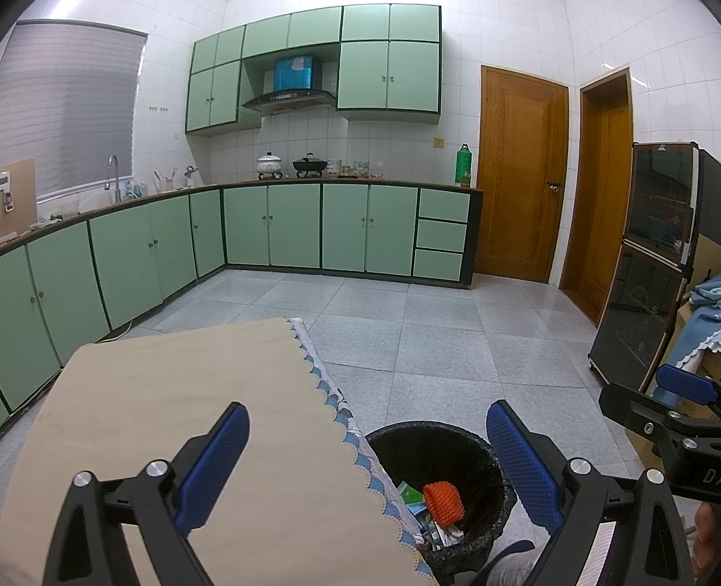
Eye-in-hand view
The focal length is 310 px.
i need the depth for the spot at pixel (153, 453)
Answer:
The distance between the lens and the spot at pixel (153, 453) is 0.28 m.
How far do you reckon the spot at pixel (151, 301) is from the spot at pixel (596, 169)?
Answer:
The straight-line distance between the spot at pixel (151, 301) and the spot at pixel (596, 169) is 3.68 m.
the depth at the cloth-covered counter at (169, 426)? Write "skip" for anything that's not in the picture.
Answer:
From the look of it, the cloth-covered counter at (169, 426) is 0.32 m from the camera.
